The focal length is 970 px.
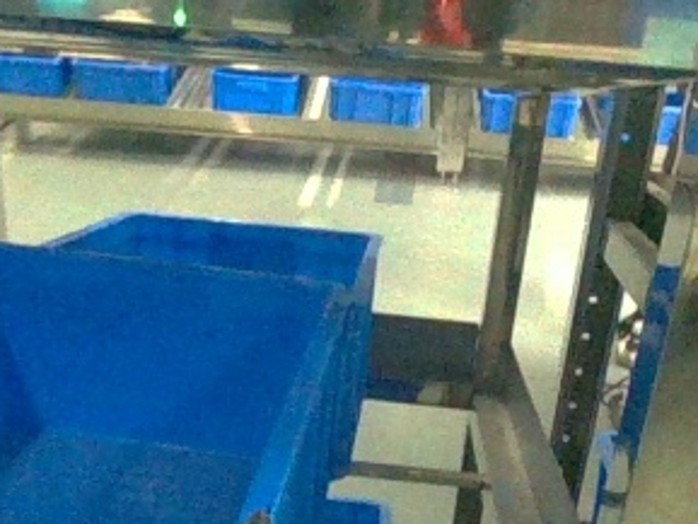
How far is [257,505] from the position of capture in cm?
40.1

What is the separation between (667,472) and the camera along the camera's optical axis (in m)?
0.403

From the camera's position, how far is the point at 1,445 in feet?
2.511

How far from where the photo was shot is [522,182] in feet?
3.601

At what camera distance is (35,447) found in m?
0.766

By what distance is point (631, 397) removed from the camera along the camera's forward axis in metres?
0.431

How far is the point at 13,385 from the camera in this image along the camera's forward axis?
79.0 centimetres

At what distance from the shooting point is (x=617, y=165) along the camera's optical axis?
1.051 metres

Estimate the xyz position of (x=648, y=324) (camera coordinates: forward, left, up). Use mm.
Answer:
(421, -129, -28)

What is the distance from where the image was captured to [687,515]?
0.410 m
